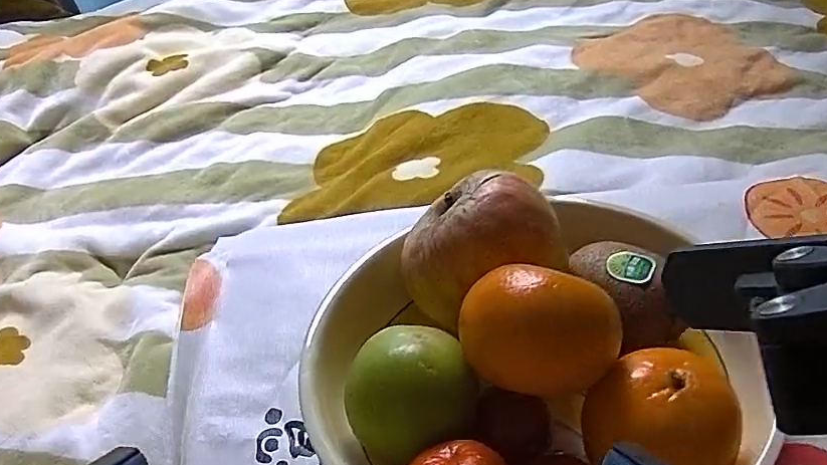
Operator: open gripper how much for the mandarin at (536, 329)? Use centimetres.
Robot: 5.8 cm
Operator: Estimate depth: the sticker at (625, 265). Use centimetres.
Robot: 30.3 cm
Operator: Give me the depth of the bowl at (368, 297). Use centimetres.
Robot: 33.4 cm
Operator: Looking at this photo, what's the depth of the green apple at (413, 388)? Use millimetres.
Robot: 266 mm
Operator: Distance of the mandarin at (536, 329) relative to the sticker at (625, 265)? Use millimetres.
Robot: 81 mm
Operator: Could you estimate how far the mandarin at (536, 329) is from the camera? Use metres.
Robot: 0.246 m
